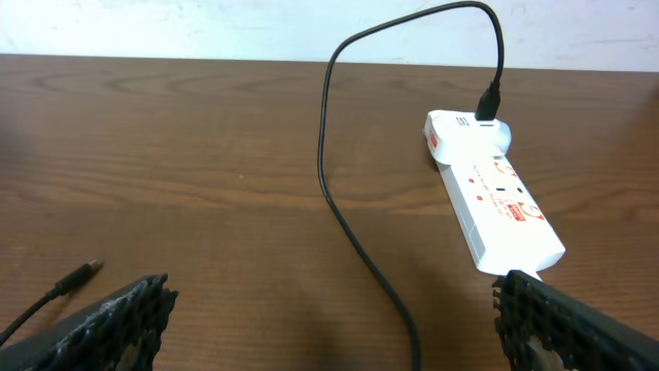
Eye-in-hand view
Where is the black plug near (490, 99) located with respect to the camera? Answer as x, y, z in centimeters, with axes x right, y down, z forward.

(14.7, -7.5, 29.7)

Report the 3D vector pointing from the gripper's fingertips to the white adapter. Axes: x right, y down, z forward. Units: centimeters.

(13.2, 0.7, 14.0)

